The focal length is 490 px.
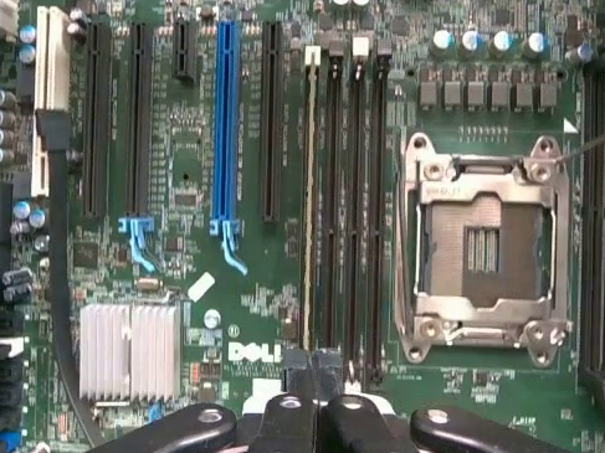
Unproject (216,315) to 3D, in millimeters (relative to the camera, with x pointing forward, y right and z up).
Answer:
(225, -40, -41)

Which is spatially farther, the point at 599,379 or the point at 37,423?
the point at 37,423

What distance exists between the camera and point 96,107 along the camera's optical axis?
0.216m

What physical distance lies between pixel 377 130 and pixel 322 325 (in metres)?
0.091

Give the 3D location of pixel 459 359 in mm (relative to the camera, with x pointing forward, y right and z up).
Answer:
(225, 70, -60)

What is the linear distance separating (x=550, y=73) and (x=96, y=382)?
24.8 centimetres

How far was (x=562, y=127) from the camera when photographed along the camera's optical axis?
0.725ft

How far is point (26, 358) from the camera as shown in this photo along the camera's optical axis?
23.0 cm

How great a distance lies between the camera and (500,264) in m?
0.221

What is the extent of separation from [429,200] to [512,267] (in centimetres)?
4.8

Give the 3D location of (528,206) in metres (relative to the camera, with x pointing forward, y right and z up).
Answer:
(0.219, 0.100, 0.009)

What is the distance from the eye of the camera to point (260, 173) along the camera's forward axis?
22.0 cm

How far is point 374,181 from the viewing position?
0.723 feet

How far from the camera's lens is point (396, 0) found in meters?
0.221

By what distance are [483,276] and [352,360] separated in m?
0.069

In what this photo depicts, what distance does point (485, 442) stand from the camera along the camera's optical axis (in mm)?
93

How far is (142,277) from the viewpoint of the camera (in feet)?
0.746

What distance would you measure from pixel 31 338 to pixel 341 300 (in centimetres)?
14.8

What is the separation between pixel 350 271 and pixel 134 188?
0.105m
